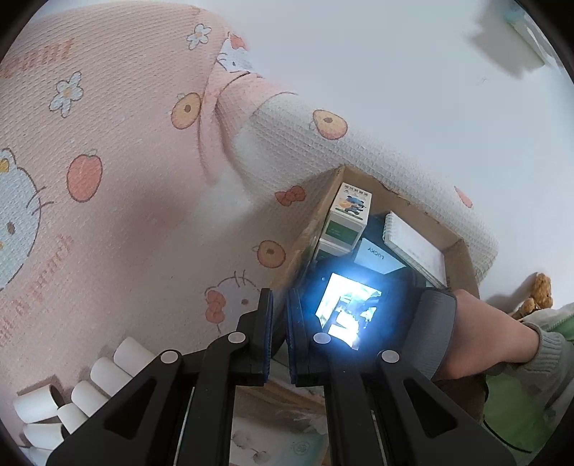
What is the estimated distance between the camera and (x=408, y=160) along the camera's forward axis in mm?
292

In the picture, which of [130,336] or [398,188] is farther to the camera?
[398,188]

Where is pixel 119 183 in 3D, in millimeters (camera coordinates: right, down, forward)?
(-237, -76, 249)

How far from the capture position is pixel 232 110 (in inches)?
11.88

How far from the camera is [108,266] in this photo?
0.25 m

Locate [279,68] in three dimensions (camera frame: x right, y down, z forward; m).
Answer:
(-0.007, -0.312, 0.325)

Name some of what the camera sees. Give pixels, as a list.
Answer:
- cardboard box (456, 251)
- white rolls (90, 391)

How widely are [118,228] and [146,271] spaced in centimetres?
7.9

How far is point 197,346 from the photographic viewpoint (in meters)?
0.25

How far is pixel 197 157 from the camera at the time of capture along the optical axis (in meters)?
0.35

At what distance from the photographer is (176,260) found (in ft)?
1.04

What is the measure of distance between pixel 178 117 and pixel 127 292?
0.943ft

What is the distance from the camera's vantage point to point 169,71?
0.24 m

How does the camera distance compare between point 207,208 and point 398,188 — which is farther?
point 207,208

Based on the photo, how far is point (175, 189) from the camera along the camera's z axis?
1.120 feet

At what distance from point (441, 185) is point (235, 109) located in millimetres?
350

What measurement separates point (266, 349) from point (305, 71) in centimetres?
41.8

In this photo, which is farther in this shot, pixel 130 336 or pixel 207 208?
pixel 207 208
